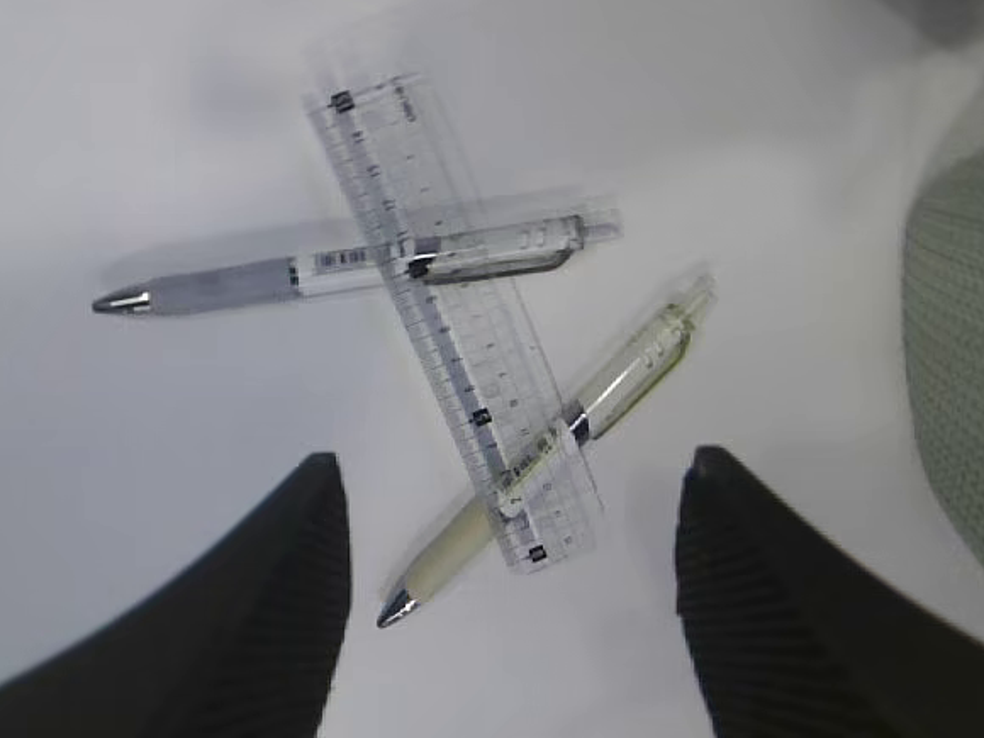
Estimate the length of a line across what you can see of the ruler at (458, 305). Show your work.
Actual size ≈ 16.3 cm
Edge pixels: (364, 88), (568, 556)
Size in pixels = √((568 - 364)² + (556 - 88)²) = 511 px
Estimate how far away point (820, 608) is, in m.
0.078
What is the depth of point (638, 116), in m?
0.248
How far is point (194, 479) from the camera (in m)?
0.255
